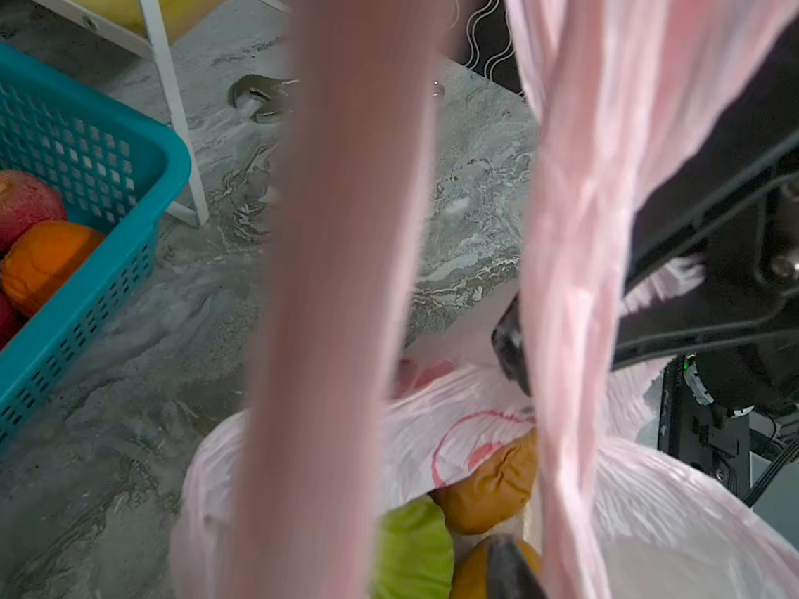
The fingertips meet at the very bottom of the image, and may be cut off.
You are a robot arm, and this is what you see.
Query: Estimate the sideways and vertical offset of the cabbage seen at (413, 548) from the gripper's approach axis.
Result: Left by 1 cm, down by 13 cm
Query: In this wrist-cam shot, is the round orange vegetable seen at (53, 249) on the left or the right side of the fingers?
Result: Left
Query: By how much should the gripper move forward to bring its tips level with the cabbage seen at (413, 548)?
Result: 11 cm
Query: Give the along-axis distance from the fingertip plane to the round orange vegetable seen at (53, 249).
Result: 21 cm
